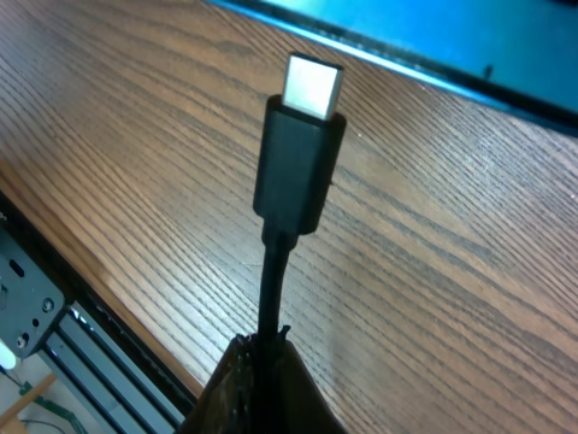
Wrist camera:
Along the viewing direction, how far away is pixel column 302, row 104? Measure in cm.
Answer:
8.2 centimetres
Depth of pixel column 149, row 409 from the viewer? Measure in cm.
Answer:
26.3 centimetres
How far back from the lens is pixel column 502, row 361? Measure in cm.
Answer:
21.9 centimetres
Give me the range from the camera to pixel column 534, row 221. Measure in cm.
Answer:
20.8 centimetres
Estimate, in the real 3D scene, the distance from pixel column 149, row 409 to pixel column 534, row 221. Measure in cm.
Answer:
26.3 centimetres
